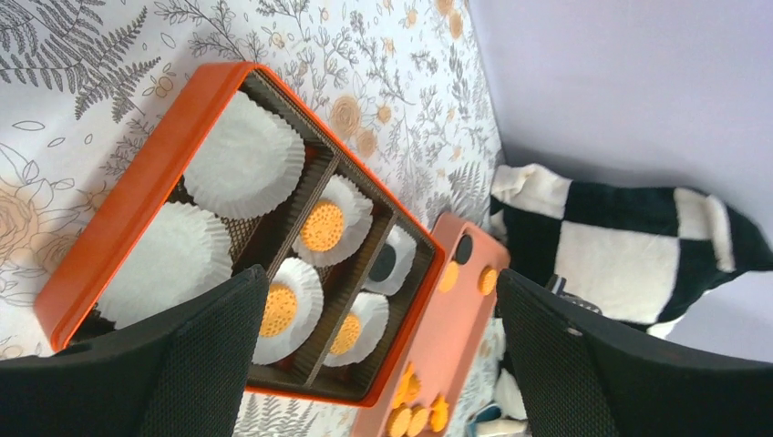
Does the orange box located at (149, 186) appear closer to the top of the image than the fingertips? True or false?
true

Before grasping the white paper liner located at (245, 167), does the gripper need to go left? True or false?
true

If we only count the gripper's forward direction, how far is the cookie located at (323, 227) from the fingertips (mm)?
152 mm

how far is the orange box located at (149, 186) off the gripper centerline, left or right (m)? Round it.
left by 0.13 m

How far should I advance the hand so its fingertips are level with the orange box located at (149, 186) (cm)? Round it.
8 cm

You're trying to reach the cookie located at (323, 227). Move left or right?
left

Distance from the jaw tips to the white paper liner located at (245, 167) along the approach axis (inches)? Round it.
6 in

